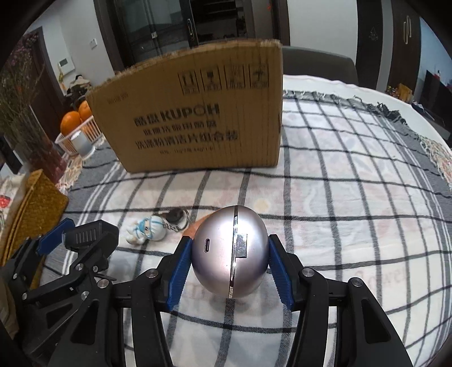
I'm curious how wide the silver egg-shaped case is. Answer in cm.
4.7 cm
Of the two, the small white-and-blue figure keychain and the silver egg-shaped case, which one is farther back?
the small white-and-blue figure keychain
